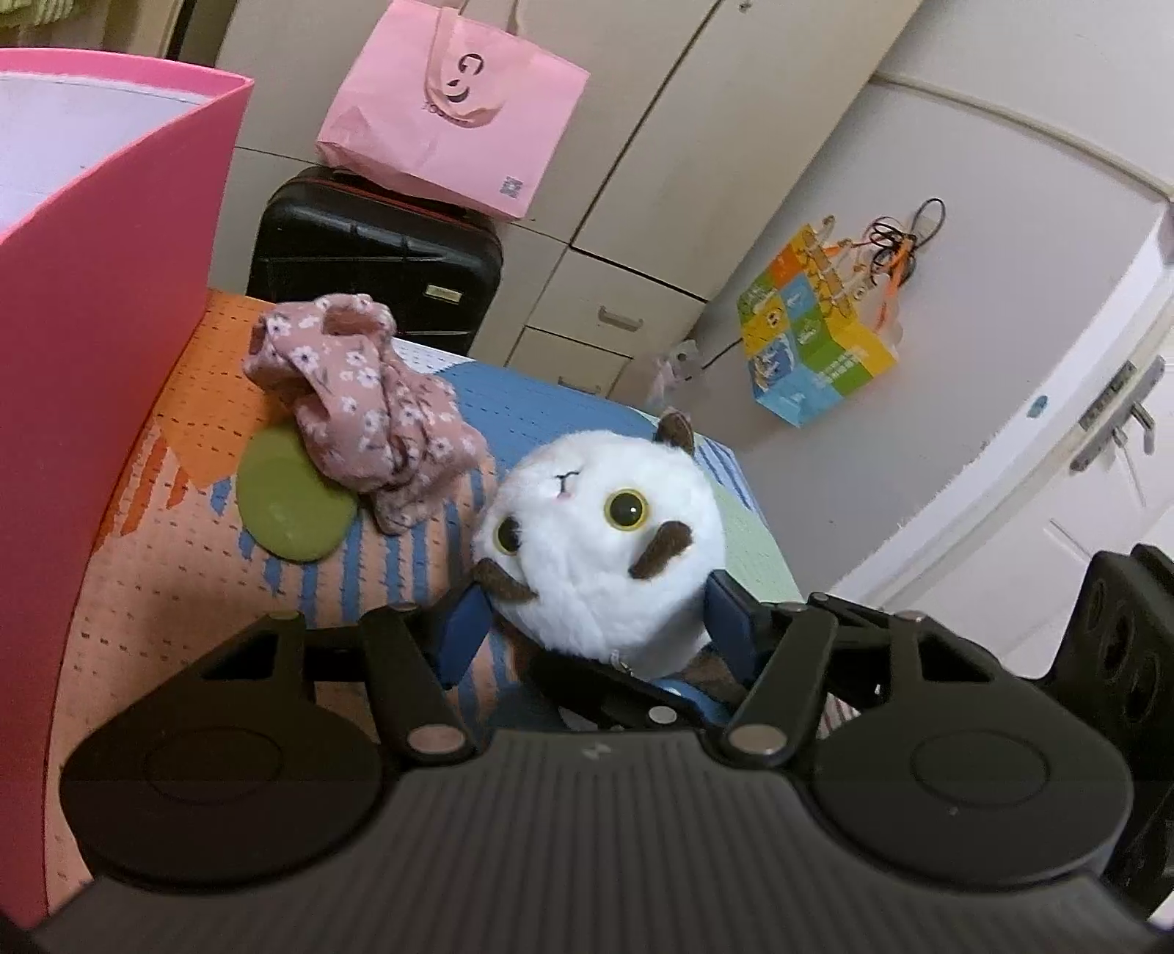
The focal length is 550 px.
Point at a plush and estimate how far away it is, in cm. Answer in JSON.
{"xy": [601, 538], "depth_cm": 13.2}
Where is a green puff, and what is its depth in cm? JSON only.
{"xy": [299, 514], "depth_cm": 13.8}
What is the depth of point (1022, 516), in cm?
61.4
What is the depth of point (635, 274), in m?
1.02
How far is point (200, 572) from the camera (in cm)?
13.2
